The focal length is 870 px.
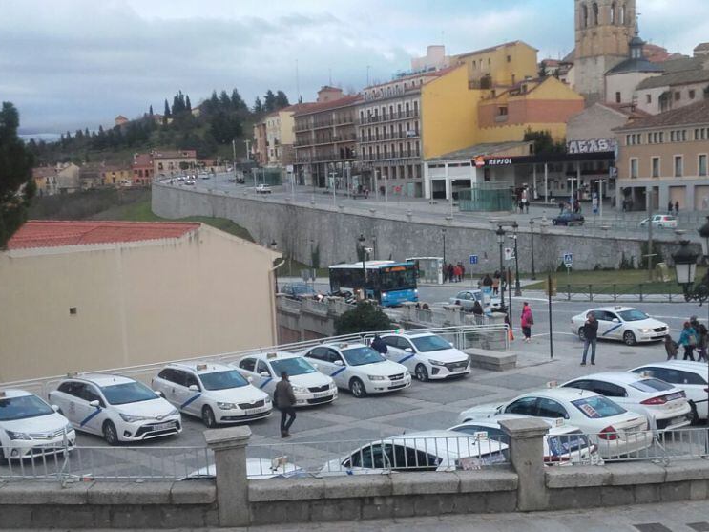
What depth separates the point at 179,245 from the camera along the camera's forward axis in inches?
1147

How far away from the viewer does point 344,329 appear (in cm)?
3212

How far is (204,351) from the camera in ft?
98.4

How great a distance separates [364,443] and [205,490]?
2652 millimetres

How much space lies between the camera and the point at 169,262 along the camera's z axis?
95.0 ft

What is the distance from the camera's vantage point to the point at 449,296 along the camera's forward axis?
47.2 m

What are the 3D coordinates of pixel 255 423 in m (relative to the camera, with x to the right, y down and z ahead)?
(-2.24, 3.55, 19.56)

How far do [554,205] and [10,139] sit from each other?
188ft

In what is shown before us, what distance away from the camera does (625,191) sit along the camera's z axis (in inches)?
2749

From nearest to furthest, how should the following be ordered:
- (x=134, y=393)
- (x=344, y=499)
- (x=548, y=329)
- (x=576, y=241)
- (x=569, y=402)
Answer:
(x=344, y=499) < (x=569, y=402) < (x=134, y=393) < (x=548, y=329) < (x=576, y=241)

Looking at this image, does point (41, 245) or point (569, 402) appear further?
point (41, 245)

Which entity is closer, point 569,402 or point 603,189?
point 569,402

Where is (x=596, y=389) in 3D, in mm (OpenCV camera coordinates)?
(4707, 2392, 16974)

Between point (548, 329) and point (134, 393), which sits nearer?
point (134, 393)

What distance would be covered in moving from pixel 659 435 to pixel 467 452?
283cm

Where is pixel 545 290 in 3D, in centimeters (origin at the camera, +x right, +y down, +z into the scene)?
(989, 129, 4524)

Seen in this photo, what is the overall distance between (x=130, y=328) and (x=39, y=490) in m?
19.7

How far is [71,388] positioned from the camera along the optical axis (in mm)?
19099

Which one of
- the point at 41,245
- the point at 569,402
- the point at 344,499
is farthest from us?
the point at 41,245

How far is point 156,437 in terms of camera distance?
59.5ft

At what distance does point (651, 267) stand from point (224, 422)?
1235 inches

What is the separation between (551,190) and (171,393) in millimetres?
63972

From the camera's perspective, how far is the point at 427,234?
61.7 m
